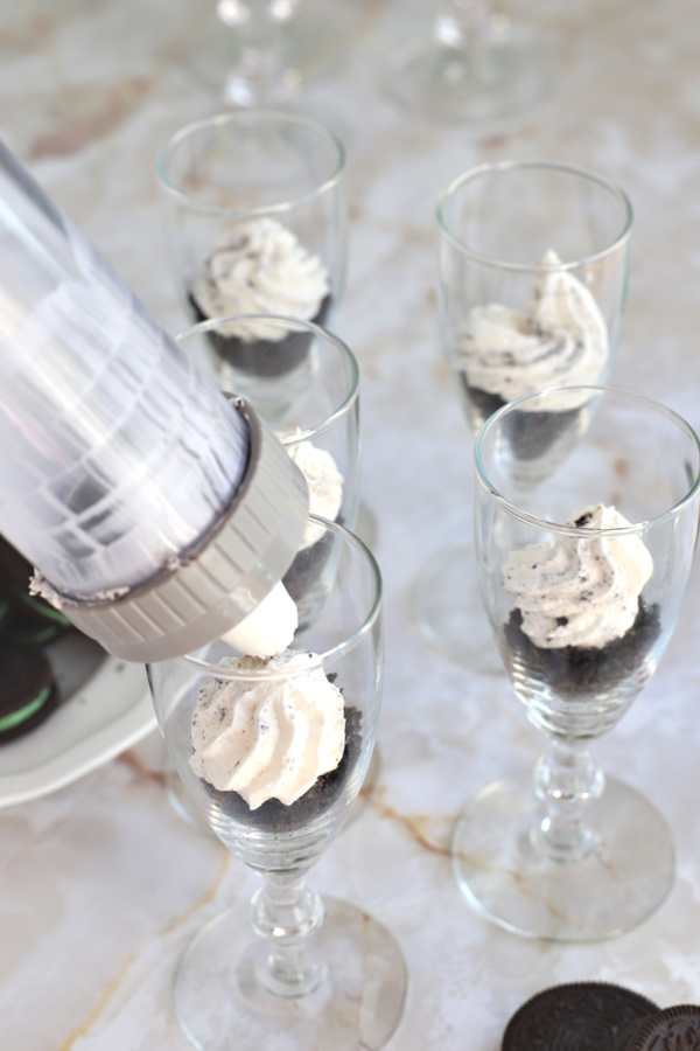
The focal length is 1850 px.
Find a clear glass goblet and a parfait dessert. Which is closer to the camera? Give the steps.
Clear glass goblet: at (518, 328), depth: about 52.1 cm
Parfait dessert: at (581, 614), depth: about 43.0 cm
Depths: 43.0 < 52.1
Closer to the camera: parfait dessert
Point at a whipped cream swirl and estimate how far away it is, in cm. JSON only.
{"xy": [268, 730], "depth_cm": 40.0}
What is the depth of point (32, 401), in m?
0.334
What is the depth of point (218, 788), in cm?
40.7
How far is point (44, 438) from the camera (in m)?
0.337
